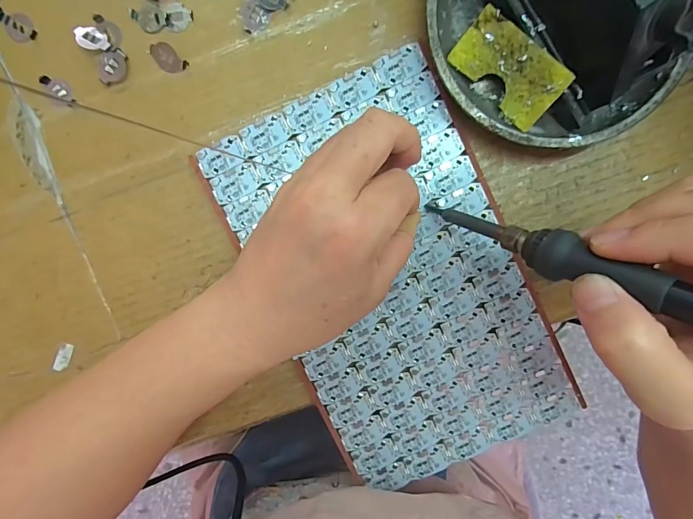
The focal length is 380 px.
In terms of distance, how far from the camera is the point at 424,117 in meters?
0.229

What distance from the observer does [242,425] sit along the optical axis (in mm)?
260

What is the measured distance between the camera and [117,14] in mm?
230

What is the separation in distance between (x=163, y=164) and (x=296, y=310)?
142 millimetres

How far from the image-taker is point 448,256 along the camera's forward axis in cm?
23.8

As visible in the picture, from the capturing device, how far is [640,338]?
134 mm

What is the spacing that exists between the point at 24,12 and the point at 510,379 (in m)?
0.379

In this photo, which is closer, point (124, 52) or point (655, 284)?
point (655, 284)

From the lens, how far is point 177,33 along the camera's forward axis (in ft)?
0.750

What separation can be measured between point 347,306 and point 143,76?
0.631 ft

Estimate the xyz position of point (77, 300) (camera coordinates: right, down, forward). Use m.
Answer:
(-0.178, 0.027, 0.251)

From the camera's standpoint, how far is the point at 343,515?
0.218 meters

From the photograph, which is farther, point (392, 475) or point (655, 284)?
point (392, 475)

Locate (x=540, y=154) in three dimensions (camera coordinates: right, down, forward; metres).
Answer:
(0.120, -0.065, 0.236)

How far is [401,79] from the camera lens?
0.744ft

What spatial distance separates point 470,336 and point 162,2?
0.279 metres

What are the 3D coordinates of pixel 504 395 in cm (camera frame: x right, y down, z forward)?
(10.2, 8.8, 24.7)

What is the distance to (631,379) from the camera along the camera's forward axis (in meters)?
0.136

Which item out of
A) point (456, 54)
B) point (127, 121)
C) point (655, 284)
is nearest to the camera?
point (655, 284)

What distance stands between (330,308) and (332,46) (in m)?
0.163

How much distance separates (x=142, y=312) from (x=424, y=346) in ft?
0.609

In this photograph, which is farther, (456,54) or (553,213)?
(553,213)

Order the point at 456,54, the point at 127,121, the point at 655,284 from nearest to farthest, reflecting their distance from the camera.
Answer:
1. the point at 655,284
2. the point at 456,54
3. the point at 127,121
